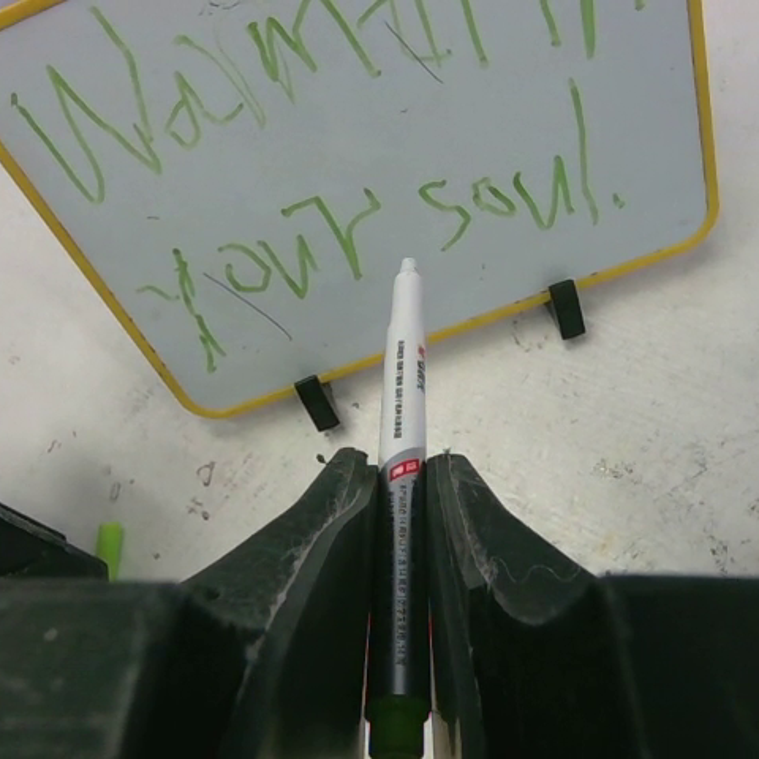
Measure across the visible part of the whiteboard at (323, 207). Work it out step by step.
True size: about 31.9 cm
Edges: (37, 207), (715, 207)
Apparent size = 715 - 37 = 678 px
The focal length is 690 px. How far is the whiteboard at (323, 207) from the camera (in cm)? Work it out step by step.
Depth = focal length * true size / apparent size = 690 * 31.9 / 678 = 32.5 cm
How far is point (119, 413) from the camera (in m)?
0.43
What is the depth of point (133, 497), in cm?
39.8
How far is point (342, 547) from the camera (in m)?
0.09
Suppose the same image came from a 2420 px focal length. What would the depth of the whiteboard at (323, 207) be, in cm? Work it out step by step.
Depth = focal length * true size / apparent size = 2420 * 31.9 / 678 = 113.9 cm
